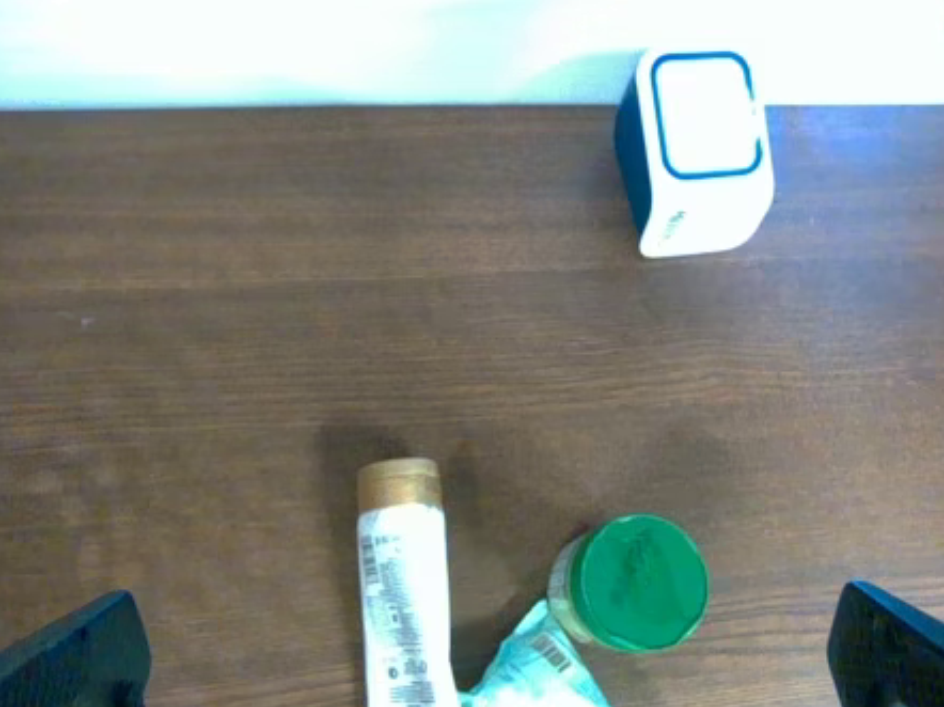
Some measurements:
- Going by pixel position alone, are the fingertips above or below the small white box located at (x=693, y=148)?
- below
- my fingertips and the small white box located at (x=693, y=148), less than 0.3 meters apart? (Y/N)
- N
